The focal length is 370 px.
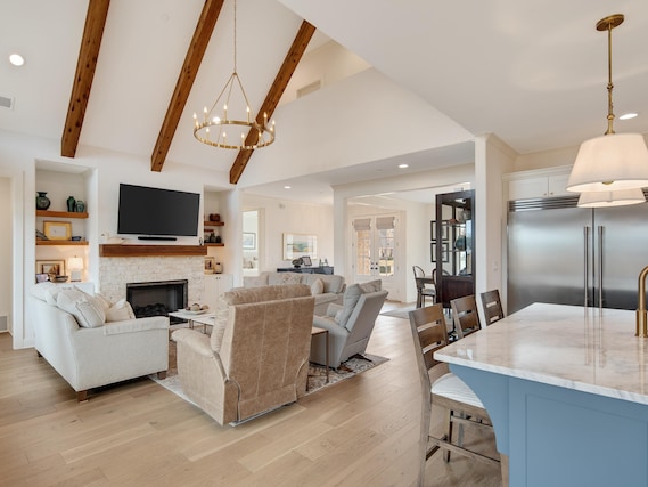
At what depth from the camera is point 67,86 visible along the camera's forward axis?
4938mm

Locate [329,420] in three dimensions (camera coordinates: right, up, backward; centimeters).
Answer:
(4, -141, -296)

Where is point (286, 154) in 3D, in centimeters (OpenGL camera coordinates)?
(-71, 166, -692)

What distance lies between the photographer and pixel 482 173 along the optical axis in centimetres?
425

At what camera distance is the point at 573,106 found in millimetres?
3422

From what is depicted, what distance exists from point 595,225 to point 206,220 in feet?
22.3

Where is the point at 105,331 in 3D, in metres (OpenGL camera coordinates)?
(-2.01, -0.80, -3.32)

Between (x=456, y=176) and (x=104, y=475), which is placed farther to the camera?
(x=456, y=176)

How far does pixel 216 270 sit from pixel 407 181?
14.8ft

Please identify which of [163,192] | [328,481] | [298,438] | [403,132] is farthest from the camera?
[163,192]

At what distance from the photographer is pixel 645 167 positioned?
177cm

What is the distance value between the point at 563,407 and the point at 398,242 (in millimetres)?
8524

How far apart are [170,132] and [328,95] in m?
2.70

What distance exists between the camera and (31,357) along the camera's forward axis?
14.8ft

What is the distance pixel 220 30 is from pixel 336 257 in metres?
4.56

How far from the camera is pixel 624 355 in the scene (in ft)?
5.10

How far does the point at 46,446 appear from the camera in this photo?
250 cm

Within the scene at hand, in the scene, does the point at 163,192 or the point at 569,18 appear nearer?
the point at 569,18

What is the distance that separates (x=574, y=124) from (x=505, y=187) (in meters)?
1.01

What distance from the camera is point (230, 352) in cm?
264

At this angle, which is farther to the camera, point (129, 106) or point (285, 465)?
point (129, 106)

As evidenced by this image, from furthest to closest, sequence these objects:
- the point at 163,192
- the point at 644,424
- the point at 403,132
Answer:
the point at 163,192 > the point at 403,132 > the point at 644,424

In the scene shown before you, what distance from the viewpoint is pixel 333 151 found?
6166mm
